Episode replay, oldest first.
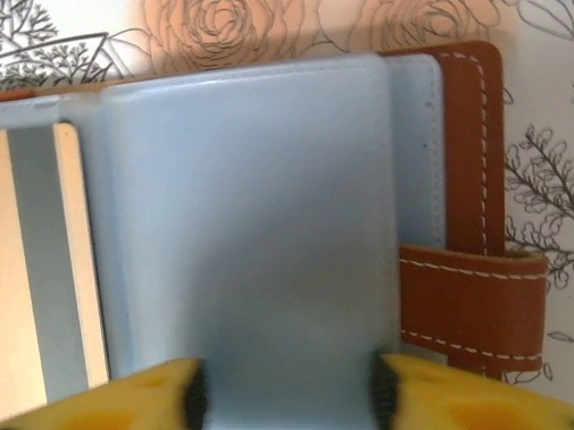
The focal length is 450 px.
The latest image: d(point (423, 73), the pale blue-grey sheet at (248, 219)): 0.042m
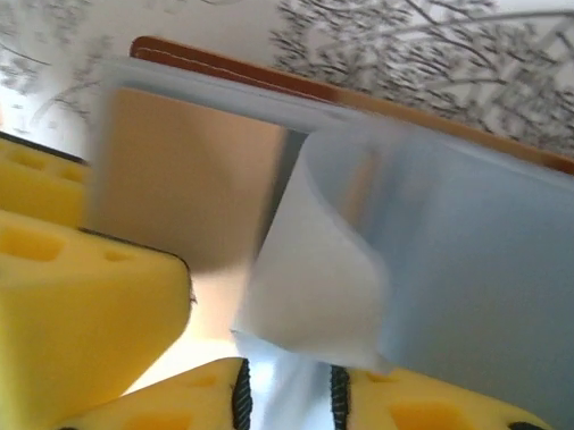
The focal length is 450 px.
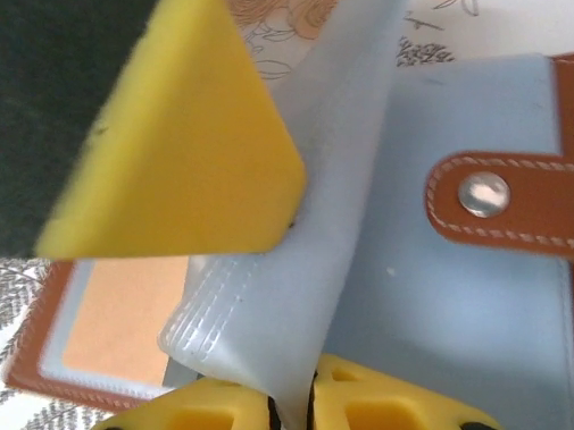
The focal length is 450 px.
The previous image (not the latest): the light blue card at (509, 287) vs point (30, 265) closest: point (30, 265)
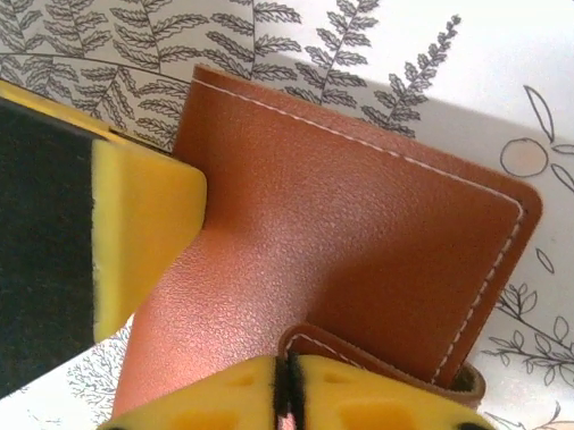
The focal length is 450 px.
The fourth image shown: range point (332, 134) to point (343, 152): 0.004m
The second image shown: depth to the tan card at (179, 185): 0.097m
